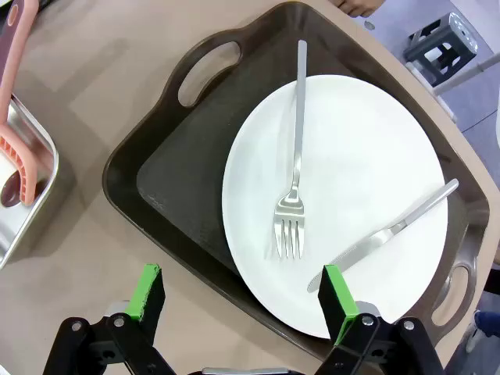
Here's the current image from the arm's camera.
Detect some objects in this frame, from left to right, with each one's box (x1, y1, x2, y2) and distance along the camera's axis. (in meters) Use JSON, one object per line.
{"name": "metal tray", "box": [0, 95, 74, 270], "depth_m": 0.215}
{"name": "metal tray", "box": [103, 2, 489, 359], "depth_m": 0.235}
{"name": "white plate", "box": [222, 75, 447, 338], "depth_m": 0.270}
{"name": "silver fork", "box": [273, 40, 307, 259], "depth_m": 0.244}
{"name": "silver table knife", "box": [307, 179, 459, 293], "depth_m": 0.256}
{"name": "gray plastic stool", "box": [403, 12, 477, 87], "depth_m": 1.118}

